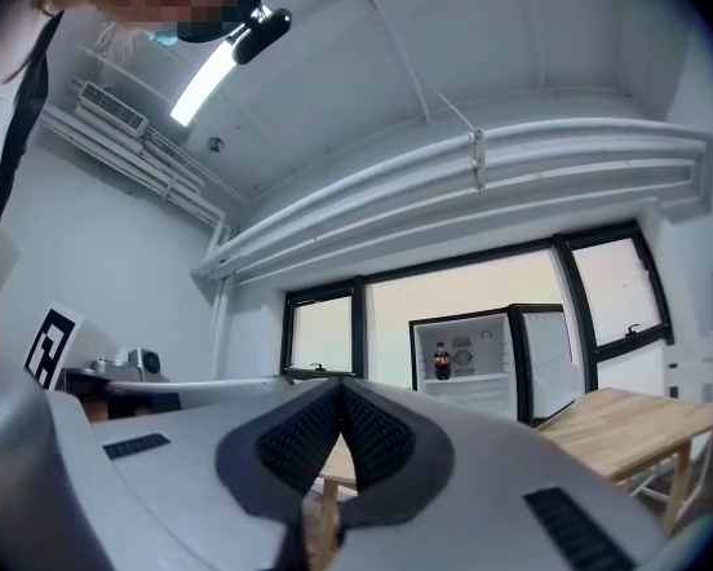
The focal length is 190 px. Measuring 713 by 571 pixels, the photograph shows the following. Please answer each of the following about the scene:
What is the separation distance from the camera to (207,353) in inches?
75.45

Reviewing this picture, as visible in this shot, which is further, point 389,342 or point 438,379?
point 389,342

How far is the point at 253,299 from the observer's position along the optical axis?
2061 mm

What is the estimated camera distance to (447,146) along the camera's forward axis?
0.819 metres

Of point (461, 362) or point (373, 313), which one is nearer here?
point (461, 362)

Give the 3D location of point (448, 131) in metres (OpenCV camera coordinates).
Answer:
(0.831, -1.354, 1.373)

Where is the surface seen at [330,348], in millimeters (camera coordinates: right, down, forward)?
(-244, 587, 1761)

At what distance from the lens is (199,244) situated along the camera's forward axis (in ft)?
7.068

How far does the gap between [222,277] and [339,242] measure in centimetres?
161.0

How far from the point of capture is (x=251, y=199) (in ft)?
8.698

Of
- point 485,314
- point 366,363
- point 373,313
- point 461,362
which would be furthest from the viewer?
point 373,313

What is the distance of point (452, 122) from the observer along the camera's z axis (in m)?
1.389

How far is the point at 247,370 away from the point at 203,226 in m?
2.054

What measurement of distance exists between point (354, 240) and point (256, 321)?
1.333 metres

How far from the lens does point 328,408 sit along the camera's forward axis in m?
0.094

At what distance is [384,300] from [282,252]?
1071 millimetres

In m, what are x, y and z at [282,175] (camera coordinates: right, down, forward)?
(-0.978, -1.483, 2.289)

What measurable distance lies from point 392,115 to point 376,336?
7.096 feet

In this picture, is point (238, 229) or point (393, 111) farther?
point (238, 229)

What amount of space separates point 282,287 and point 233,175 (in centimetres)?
180.4

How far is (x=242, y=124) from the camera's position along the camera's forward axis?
1.595 meters

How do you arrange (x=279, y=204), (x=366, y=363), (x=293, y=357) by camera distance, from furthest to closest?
(x=279, y=204)
(x=293, y=357)
(x=366, y=363)

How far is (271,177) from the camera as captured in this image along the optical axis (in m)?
2.309
